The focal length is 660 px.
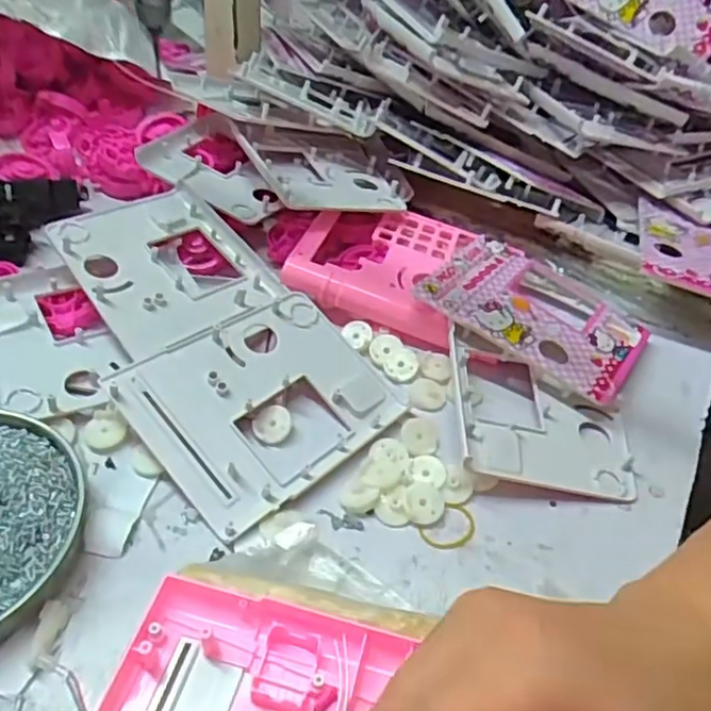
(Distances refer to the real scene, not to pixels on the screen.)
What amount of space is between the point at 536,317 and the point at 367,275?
0.390 ft

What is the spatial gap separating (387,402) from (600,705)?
0.829ft

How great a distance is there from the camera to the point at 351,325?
45.7cm

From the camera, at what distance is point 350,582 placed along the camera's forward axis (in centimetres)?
32.8

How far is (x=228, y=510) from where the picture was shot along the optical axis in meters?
0.351

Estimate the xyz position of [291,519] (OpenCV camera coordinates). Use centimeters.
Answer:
(-3.4, 8.7, 34.9)

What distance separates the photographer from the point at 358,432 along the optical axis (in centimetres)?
40.0

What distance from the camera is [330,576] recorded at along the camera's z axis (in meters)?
0.330

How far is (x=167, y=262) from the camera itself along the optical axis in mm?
475

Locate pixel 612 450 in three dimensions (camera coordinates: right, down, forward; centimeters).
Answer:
(15.6, 5.8, 40.3)

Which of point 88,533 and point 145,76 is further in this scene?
point 145,76

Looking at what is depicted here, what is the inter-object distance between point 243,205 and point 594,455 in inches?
12.27

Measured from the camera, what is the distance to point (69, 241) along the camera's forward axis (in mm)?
434

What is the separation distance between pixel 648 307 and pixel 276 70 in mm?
372

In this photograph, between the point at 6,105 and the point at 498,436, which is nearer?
the point at 498,436

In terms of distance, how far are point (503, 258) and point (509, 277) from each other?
23mm

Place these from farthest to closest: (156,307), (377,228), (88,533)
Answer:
(377,228) → (156,307) → (88,533)

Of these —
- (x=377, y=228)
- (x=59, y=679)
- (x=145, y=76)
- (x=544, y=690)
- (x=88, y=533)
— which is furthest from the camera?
(x=145, y=76)

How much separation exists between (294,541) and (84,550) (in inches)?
4.14

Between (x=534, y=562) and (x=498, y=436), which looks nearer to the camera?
(x=534, y=562)

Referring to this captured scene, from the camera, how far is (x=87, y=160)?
0.592m

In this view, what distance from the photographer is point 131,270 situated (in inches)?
17.45

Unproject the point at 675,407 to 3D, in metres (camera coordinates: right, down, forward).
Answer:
(0.211, 0.034, 0.437)
